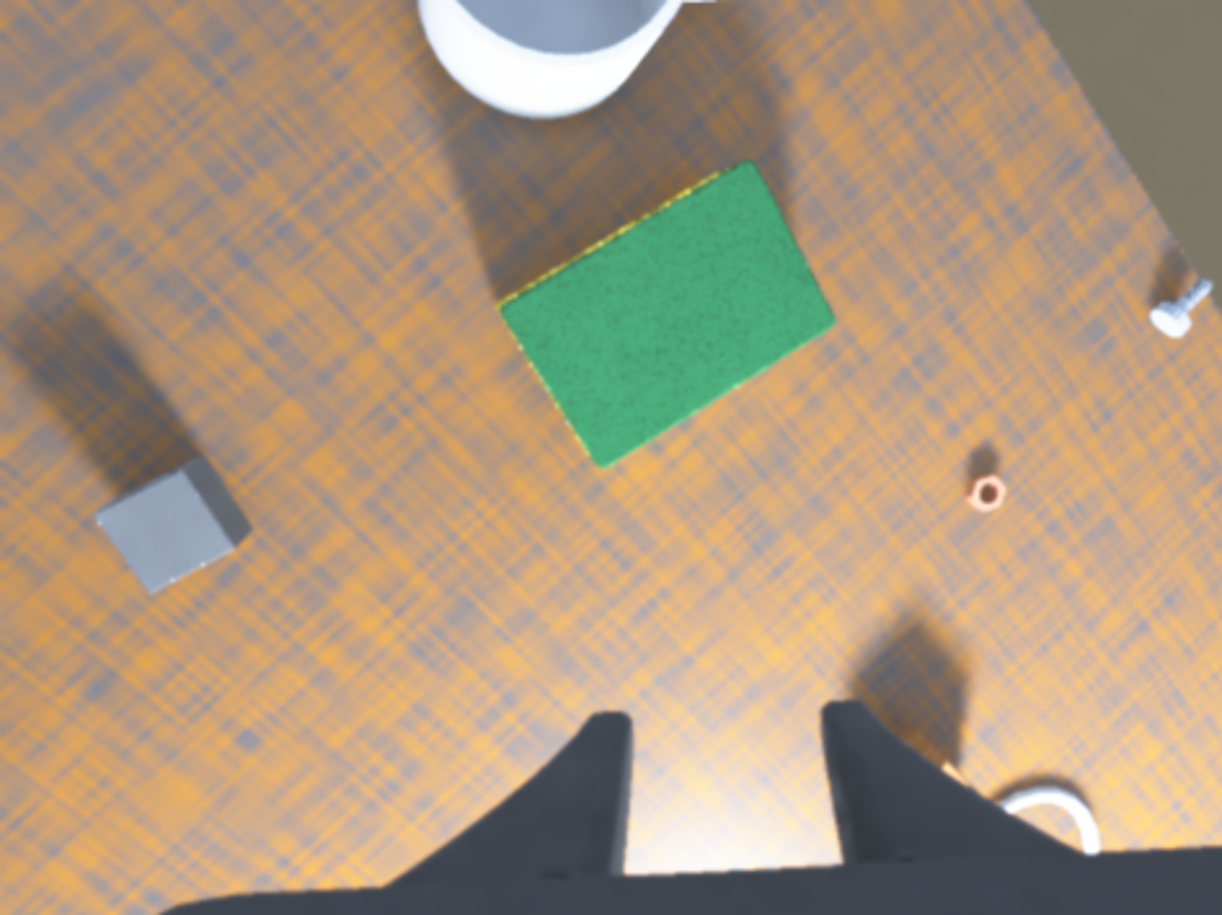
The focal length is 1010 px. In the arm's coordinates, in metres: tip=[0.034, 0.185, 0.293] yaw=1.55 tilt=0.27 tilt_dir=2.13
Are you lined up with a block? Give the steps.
Block: pixel (174, 523)
Going straight down, the gripper lands at: (577, 470)
Error right in the picture ≈ -0.127 m
Error up in the picture ≈ 0.001 m
Picture right, in the arm's axes = (cos(yaw), sin(yaw)) = (cos(1.55), sin(1.55)) = (0.021, 1.000)
Picture up, in the arm's axes = (-sin(yaw), cos(yaw)) = (-1.000, 0.021)
Move = error right × picture right + error up × picture up = -0.127 × (0.021, 1.000) + 0.001 × (-1.000, 0.021) = (-0.004, -0.127) m
Target = tip + move = (0.034, 0.185) + (-0.004, -0.127) = (0.030, 0.058) m
Distance to move = √((-0.004)² + (-0.127)²) = 0.127 m
Lined up (within 0.02 m)? 0.127 ≥ 0.02, so no
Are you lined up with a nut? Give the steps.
Nut: pixel (993, 494)
Going straight down, the gripper lands at: (577, 470)
Error right in the picture ≈ 0.166 m
Error up in the picture ≈ -0.025 m
Picture right, in the arm's axes = (cos(yaw), sin(yaw)) = (cos(1.55), sin(1.55)) = (0.021, 1.000)
Picture up, in the arm's axes = (-sin(yaw), cos(yaw)) = (-1.000, 0.021)
Move = error right × picture right + error up × picture up = 0.166 × (0.021, 1.000) + (-0.025) × (-1.000, 0.021) = (0.028, 0.165) m
Target = tip + move = (0.034, 0.185) + (0.028, 0.165) = (0.062, 0.350) m
Distance to move = √(0.028² + 0.165²) = 0.167 m
Lined up (within 0.02 m)? 0.167 ≥ 0.02, so no
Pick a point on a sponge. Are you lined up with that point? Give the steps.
Sponge: pixel (670, 314)
Going straight down, the gripper lands at: (577, 470)
Error right in the picture ≈ 0.031 m
Error up in the picture ≈ 0.056 m
Picture right, in the arm's axes = (cos(yaw), sin(yaw)) = (cos(1.55), sin(1.55)) = (0.021, 1.000)
Picture up, in the arm's axes = (-sin(yaw), cos(yaw)) = (-1.000, 0.021)
Move = error right × picture right + error up × picture up = 0.031 × (0.021, 1.000) + 0.056 × (-1.000, 0.021) = (-0.055, 0.032) m
Target = tip + move = (0.034, 0.185) + (-0.055, 0.032) = (-0.021, 0.217) m
Distance to move = √((-0.055)² + 0.032²) = 0.064 m
Lined up (within 0.02 m)? 0.064 ≥ 0.02, so no
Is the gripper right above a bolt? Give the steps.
Bolt: pixel (1176, 314)
Going straight down, the gripper lands at: (577, 470)
Error right in the picture ≈ 0.238 m
Error up in the picture ≈ 0.043 m
Picture right, in the arm's axes = (cos(yaw), sin(yaw)) = (cos(1.55), sin(1.55)) = (0.021, 1.000)
Picture up, in the arm's axes = (-sin(yaw), cos(yaw)) = (-1.000, 0.021)
Move = error right × picture right + error up × picture up = 0.238 × (0.021, 1.000) + 0.043 × (-1.000, 0.021) = (-0.038, 0.239) m
Target = tip + move = (0.034, 0.185) + (-0.038, 0.239) = (-0.004, 0.424) m
Distance to move = √((-0.038)² + 0.239²) = 0.242 m
Lined up (within 0.02 m)? 0.242 ≥ 0.02, so no
